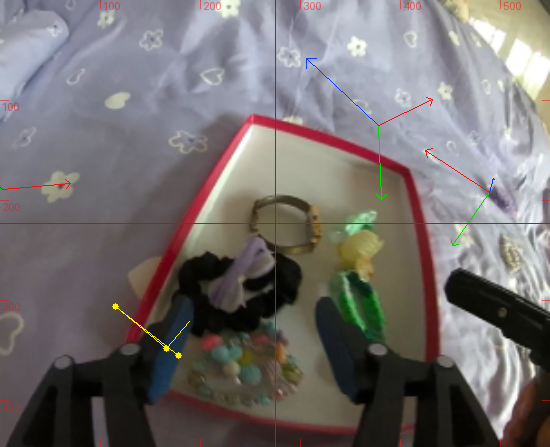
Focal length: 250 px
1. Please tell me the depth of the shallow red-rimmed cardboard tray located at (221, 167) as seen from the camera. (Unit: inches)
Approximately 8.7in
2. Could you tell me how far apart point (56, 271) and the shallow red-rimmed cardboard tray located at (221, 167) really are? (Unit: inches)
Approximately 6.7in
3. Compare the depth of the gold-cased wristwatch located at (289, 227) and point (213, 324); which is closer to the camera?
Point (213, 324)
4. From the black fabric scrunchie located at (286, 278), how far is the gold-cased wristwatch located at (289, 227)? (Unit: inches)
Approximately 2.5in
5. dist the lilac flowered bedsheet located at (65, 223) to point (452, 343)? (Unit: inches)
Approximately 14.6in
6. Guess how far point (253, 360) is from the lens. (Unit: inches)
Approximately 5.1in
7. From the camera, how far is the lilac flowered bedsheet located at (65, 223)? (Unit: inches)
Approximately 6.1in
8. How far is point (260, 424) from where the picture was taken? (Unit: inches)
Approximately 4.5in
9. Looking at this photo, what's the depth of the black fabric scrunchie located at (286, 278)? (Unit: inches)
Approximately 6.5in
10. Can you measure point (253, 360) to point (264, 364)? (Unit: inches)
Approximately 0.3in
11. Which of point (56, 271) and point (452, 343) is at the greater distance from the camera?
Point (452, 343)
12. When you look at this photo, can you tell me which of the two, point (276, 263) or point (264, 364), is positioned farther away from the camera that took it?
Point (276, 263)
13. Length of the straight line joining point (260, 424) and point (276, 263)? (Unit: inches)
Approximately 4.4in
